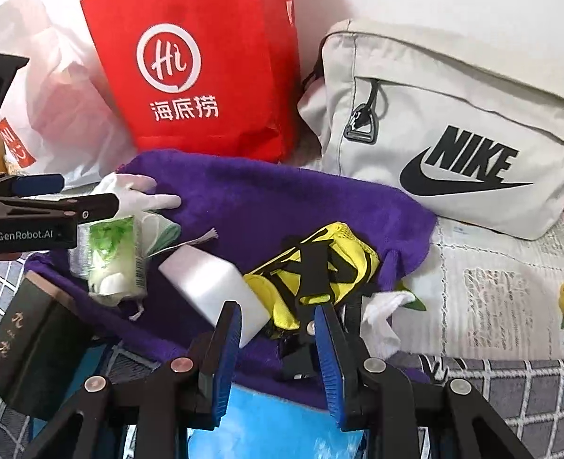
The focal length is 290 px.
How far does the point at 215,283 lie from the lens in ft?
0.522

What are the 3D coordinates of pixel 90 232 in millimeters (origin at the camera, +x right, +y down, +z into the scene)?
(-184, 2, 236)

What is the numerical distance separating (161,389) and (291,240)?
0.217m

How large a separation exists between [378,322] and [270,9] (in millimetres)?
282

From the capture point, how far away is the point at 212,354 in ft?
0.252

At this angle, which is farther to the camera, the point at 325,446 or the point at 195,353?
the point at 325,446

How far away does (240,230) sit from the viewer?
0.287 metres

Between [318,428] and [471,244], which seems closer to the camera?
[318,428]

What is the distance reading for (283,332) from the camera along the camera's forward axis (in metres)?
0.184

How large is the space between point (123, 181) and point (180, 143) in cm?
10.1

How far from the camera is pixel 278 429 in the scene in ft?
0.398

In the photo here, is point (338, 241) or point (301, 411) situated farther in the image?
point (338, 241)

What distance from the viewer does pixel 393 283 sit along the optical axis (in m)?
0.201

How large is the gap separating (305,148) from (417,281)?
0.223 metres

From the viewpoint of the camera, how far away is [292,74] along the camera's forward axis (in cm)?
31.1

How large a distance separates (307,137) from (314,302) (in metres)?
0.250

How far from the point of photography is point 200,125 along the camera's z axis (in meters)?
0.319

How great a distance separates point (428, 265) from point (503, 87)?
196mm

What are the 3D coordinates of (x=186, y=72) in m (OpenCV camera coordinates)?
(-0.102, -0.169, 0.268)

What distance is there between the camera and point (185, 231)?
0.959ft

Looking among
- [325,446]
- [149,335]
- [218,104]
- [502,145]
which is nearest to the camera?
[325,446]

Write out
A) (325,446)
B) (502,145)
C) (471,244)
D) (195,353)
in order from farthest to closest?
(471,244)
(502,145)
(325,446)
(195,353)

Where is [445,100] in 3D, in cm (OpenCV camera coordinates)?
(14.8, -11.7, 21.4)
